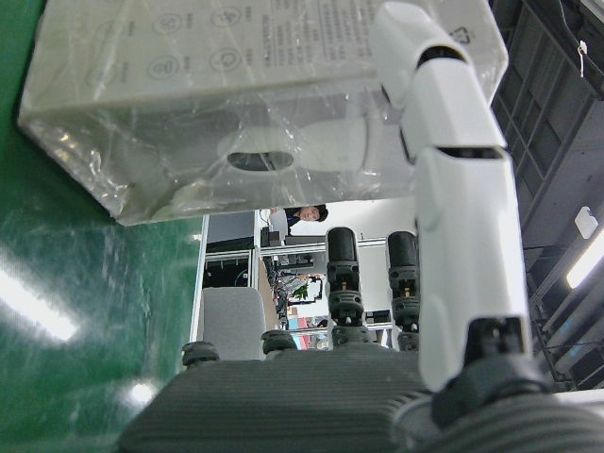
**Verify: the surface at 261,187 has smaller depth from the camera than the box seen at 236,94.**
No

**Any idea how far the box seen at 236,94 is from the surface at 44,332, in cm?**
10.0 cm

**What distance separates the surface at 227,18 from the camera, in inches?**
6.3 in

